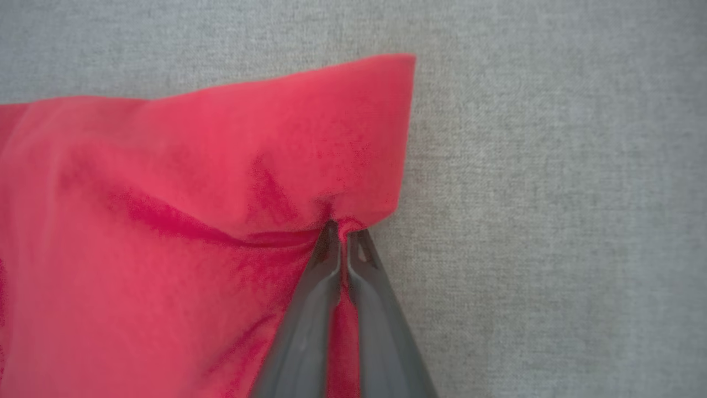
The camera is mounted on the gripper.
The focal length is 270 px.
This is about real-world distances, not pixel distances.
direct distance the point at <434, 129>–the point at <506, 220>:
0.04 m
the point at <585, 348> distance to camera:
0.10 m
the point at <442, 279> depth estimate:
0.10 m
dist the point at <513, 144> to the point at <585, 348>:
0.08 m
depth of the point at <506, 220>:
0.10 m
